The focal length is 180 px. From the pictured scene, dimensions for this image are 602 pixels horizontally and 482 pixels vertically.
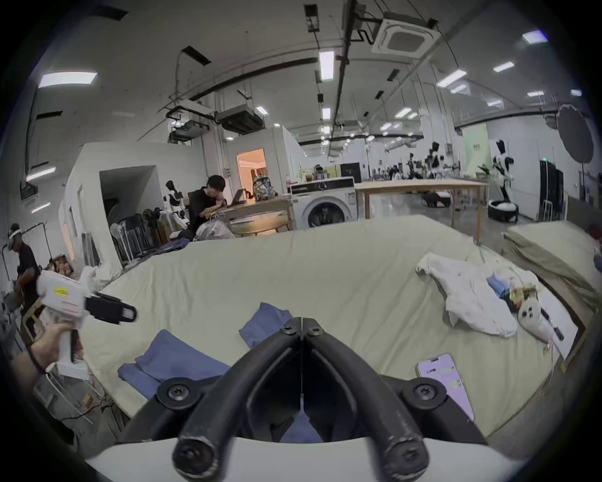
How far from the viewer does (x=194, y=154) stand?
17.298ft

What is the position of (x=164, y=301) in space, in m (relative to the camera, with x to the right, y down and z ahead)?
(-0.514, 0.226, 0.518)

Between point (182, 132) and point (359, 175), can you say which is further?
point (359, 175)

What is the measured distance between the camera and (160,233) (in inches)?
157.37

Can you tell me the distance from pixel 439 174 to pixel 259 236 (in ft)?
13.85

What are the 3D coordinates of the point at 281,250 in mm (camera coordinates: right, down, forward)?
(-92, 44, 839)

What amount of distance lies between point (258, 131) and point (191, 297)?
270.77 inches

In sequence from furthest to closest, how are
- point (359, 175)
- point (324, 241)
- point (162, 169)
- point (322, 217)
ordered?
point (359, 175)
point (162, 169)
point (322, 217)
point (324, 241)

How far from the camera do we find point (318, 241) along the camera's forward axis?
0.88 meters

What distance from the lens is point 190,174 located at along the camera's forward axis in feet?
16.86

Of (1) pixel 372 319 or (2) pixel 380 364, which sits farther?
(1) pixel 372 319

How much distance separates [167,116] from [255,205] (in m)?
4.72

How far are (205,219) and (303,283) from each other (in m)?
1.77

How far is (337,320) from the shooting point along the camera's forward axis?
37.7 cm

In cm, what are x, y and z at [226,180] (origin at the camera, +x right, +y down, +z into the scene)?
(-278.8, -228.3, 610.9)

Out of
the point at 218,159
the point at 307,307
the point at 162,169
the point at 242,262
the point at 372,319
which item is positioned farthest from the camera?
the point at 218,159

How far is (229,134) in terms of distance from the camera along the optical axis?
5.90 meters

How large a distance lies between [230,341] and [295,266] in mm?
368

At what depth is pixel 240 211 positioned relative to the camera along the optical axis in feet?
5.89

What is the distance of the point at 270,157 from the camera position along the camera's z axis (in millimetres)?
6083

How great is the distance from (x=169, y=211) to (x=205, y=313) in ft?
13.04

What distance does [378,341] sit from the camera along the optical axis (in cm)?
29.6

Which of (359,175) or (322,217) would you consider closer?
(322,217)
